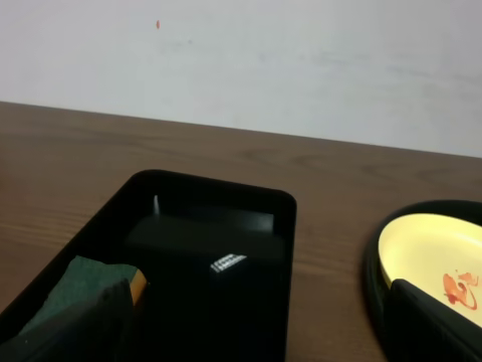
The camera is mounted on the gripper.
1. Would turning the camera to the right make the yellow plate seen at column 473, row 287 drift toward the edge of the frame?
no
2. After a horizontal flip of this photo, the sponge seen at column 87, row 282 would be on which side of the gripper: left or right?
right
